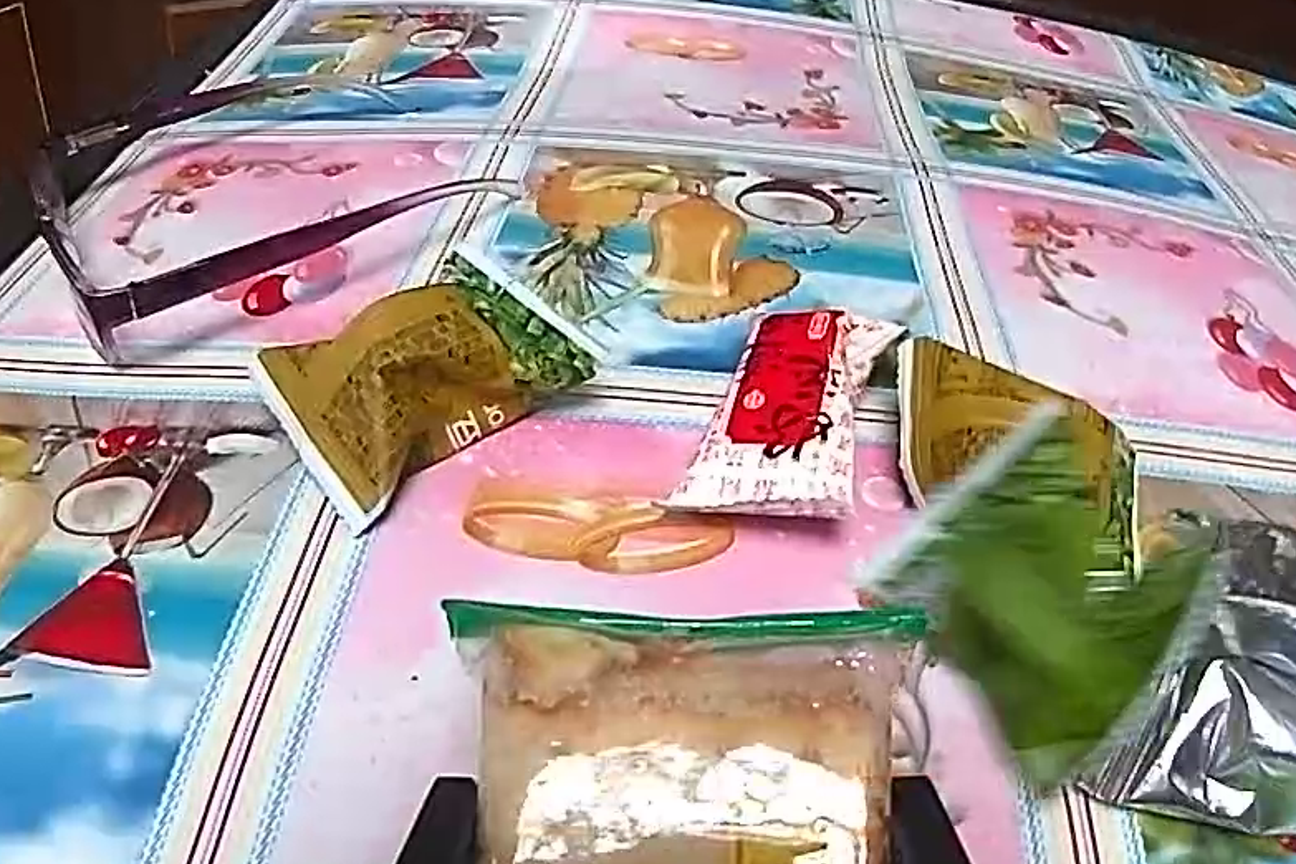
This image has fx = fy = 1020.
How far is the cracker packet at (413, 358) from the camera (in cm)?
22.4
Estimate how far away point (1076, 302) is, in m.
0.288
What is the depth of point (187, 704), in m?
0.169
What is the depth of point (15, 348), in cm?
24.3
